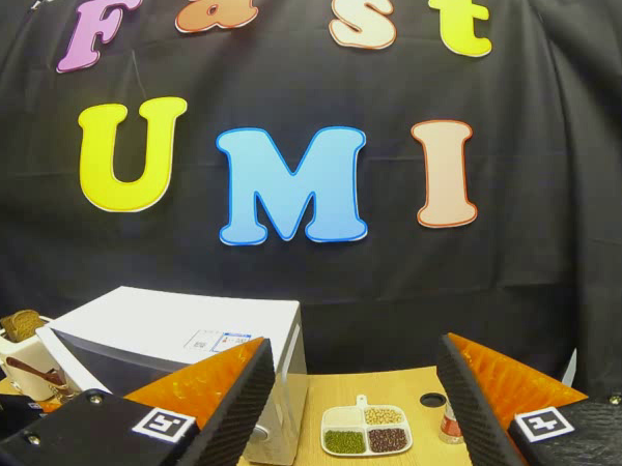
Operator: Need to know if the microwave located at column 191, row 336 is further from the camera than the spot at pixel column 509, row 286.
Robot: No
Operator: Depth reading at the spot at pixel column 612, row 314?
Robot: 45.6 centimeters
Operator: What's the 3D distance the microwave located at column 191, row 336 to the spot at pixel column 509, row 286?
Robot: 74.8 centimeters
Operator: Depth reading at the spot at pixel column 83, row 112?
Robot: 67.9 centimeters
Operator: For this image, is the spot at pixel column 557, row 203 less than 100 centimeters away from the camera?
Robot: Yes
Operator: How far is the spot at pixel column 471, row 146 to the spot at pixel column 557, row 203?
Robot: 27.5 centimeters
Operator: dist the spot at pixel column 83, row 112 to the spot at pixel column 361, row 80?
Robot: 74.4 centimeters
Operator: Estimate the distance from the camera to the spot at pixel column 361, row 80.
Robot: 69.3 centimeters
